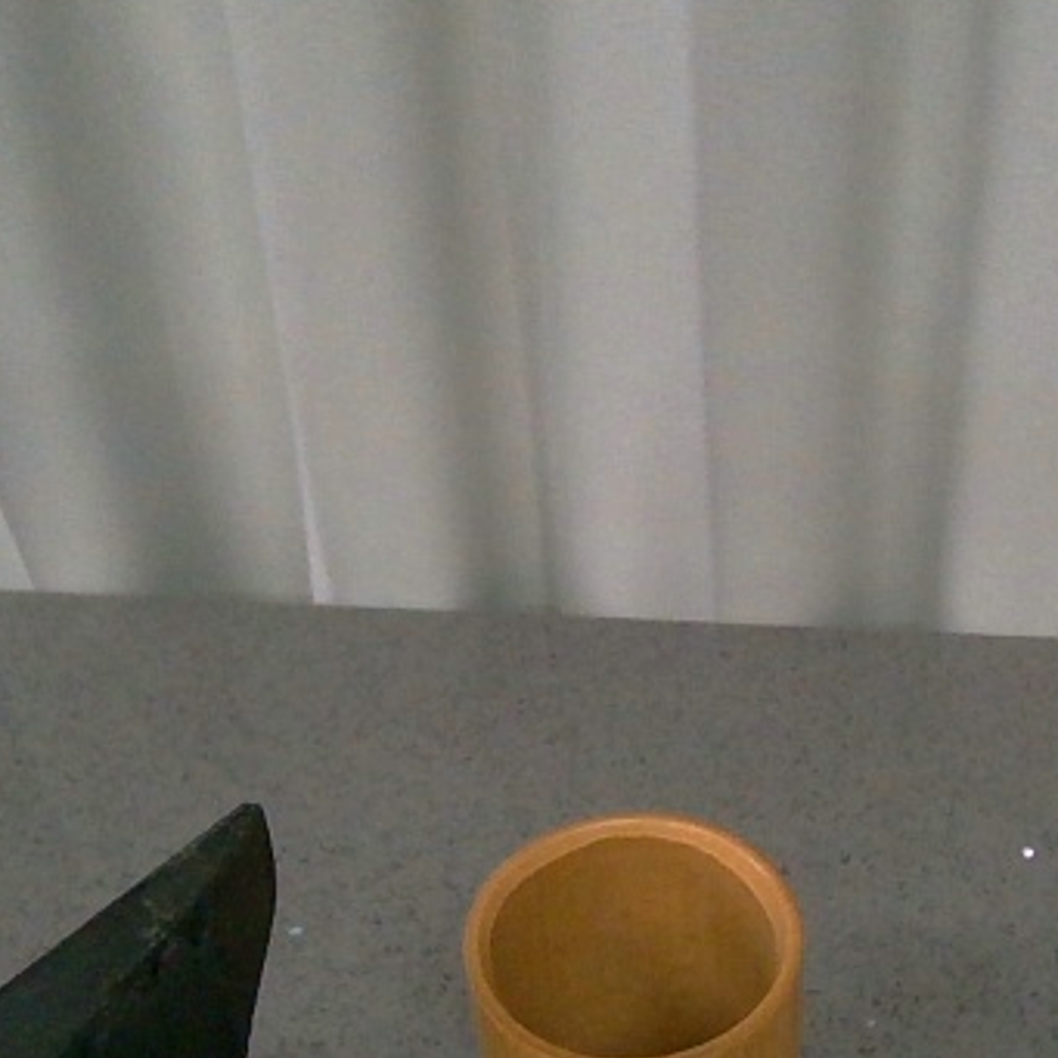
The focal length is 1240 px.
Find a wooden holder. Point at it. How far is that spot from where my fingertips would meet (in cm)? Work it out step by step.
Where the fingertips would meet: at (754, 842), depth: about 10.0 cm
Wooden holder: at (631, 944), depth: about 32.9 cm
Forward = object depth - fingertip depth = 32.9 - 10.0 = 22.9 cm
Right of the fingertips: about -1.5 cm
Down from the fingertips: about 7.9 cm
Total distance = sqrt(forward^2 + right^2 + down^2) = sqrt(22.9^2 + (-1.5)^2 + 7.9^2) = 24.3 cm
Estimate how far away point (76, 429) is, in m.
0.631
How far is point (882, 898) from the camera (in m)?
0.470
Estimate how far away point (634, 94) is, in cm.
50.6
